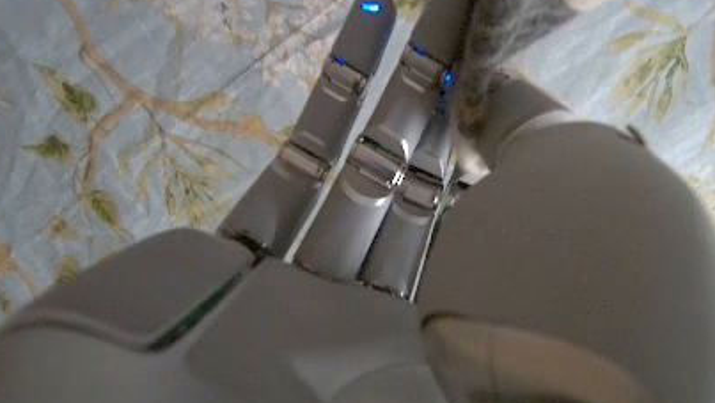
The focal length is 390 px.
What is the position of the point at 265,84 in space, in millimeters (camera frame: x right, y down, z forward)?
(-66, -80, 302)

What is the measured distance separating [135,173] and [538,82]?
32.4 centimetres

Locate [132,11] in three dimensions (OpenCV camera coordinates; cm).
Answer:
(-15.1, -12.1, 29.2)

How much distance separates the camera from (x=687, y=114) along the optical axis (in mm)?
265

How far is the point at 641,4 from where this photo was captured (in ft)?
0.79

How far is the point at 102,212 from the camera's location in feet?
1.21

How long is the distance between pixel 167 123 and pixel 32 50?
0.313ft

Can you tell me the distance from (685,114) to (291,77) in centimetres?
29.7

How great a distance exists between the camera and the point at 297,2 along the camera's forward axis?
27.4 cm

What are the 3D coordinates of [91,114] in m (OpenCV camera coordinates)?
(-0.198, -0.062, 0.329)

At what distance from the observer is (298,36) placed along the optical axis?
0.930 feet

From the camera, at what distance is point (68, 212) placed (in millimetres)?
374

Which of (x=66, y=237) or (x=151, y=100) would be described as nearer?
(x=151, y=100)

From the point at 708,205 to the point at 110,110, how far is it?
0.48 metres

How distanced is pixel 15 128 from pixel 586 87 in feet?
1.43

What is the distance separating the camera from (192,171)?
34.1 cm

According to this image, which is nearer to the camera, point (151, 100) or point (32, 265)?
point (151, 100)

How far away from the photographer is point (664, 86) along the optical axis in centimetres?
26.0

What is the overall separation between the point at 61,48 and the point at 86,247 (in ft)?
0.53

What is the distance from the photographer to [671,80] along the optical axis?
25.7cm
